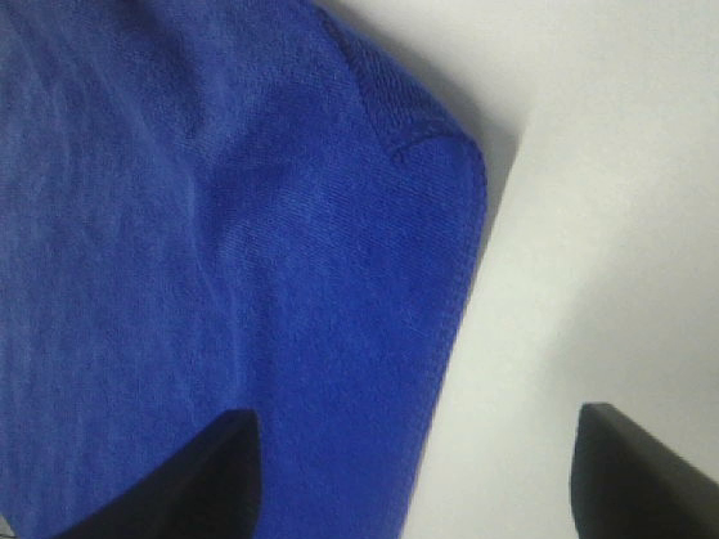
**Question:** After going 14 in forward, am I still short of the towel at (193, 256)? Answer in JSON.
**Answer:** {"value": false}

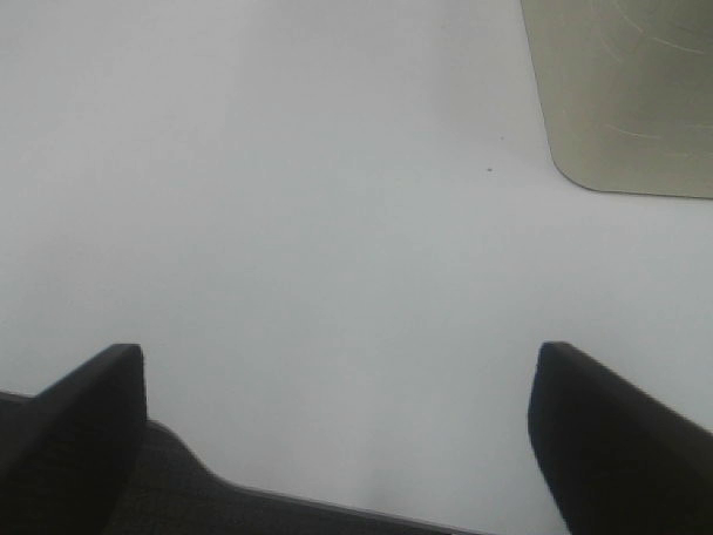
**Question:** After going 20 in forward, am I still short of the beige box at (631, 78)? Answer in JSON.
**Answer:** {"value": false}

